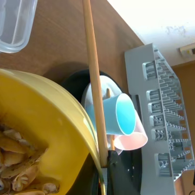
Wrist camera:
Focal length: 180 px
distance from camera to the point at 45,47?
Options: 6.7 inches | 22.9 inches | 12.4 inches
12.4 inches
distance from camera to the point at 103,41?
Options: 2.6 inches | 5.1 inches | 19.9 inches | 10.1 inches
19.9 inches
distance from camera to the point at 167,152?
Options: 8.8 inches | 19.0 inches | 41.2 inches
19.0 inches
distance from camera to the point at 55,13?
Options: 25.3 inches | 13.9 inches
13.9 inches
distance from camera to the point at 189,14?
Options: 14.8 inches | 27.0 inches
27.0 inches
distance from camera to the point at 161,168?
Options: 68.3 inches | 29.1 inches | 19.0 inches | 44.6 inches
19.0 inches
